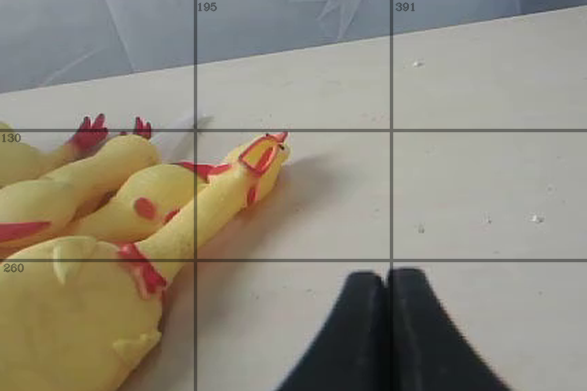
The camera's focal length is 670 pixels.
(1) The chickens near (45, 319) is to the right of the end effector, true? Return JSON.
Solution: {"answer": false}
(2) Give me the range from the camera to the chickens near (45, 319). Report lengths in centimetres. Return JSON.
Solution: {"answer_cm": 30.9}
